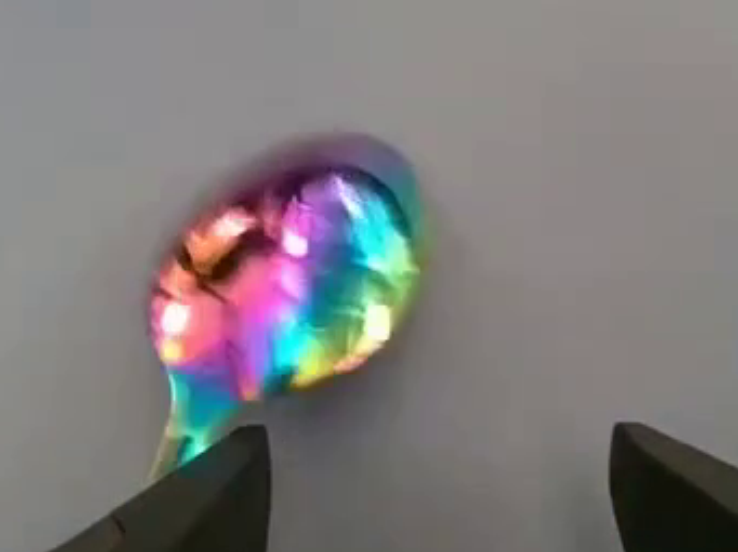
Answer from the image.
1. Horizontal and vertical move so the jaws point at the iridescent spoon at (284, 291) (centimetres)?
Left 2.4 centimetres, up 2.3 centimetres
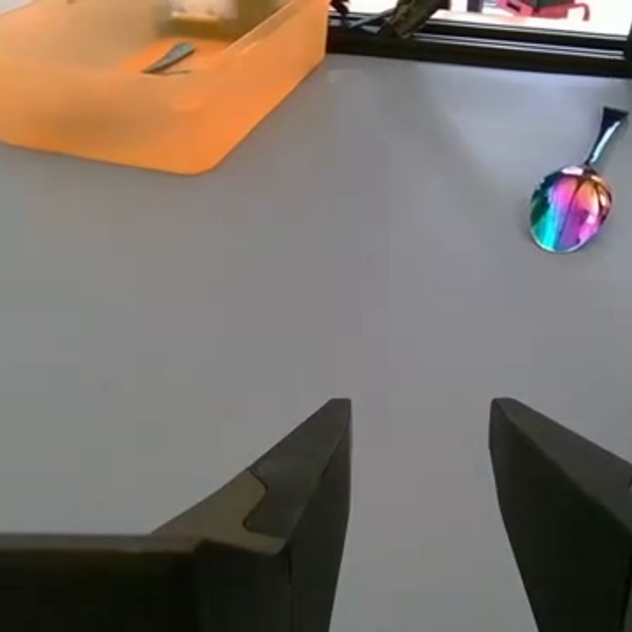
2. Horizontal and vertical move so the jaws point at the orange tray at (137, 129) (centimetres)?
Left 14.6 centimetres, up 4.9 centimetres
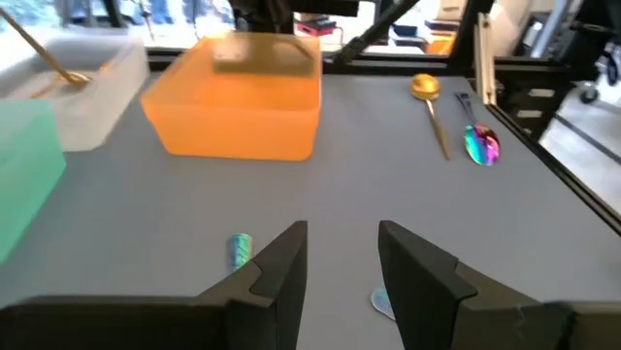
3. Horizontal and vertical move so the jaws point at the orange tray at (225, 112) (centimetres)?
Left 9.8 centimetres, up 1.1 centimetres
